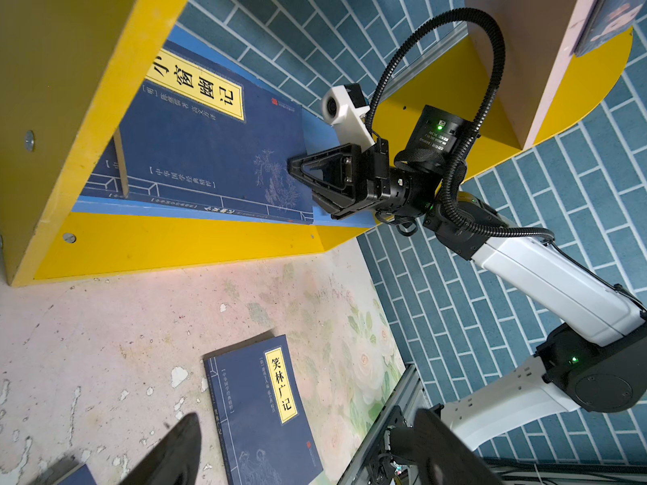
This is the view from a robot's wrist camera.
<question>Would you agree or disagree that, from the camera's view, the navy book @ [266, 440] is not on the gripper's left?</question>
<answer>Disagree</answer>
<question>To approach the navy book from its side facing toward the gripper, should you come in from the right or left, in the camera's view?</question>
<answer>Right</answer>
